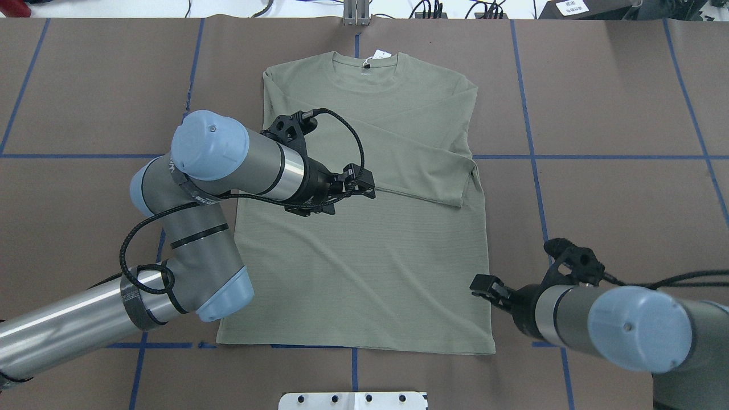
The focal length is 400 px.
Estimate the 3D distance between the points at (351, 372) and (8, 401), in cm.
61.3
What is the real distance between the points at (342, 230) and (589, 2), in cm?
96.4
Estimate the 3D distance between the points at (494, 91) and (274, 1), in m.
0.718
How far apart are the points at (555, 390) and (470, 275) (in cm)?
25.2
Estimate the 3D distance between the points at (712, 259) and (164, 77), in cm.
129.1
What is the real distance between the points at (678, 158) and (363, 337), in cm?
80.8
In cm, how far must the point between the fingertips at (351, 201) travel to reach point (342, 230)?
14.9
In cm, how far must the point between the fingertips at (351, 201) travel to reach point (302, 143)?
17.1
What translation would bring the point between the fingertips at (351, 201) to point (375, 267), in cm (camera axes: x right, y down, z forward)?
4.4, 13.3, 10.8
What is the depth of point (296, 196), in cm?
55.3
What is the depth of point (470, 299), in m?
0.788
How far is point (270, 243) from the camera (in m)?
0.825
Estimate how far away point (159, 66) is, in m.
0.981
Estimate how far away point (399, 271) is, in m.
0.802
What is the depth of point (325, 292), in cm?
78.9
